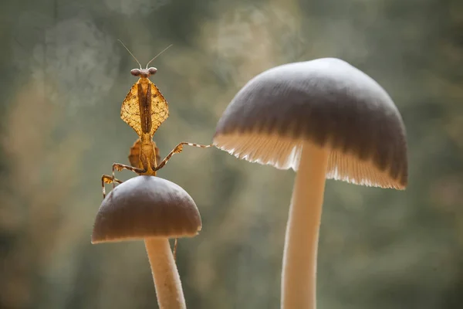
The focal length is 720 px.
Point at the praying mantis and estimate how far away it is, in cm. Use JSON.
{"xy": [144, 125], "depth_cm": 16.9}
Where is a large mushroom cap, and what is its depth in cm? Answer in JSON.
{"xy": [319, 121], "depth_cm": 13.1}
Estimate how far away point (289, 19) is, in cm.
21.0
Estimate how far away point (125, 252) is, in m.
0.210
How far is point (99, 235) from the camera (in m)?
0.147
